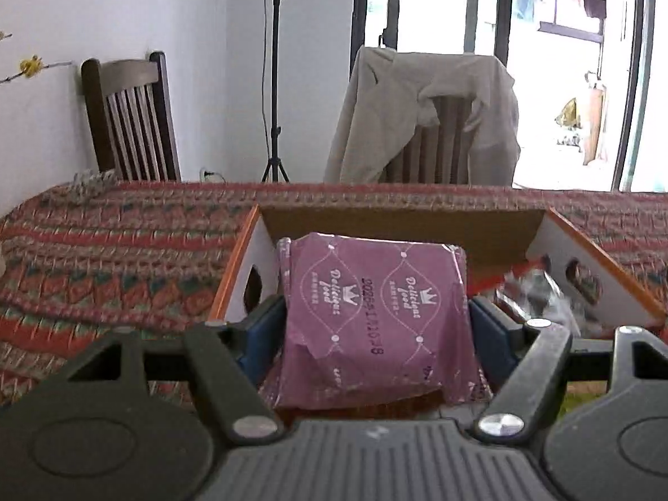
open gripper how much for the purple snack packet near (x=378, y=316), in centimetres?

5.7 cm

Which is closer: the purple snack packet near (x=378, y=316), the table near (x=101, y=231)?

the purple snack packet

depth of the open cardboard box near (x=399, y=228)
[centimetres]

44.3 cm

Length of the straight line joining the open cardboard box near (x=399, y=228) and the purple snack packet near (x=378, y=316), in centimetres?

31.8 cm

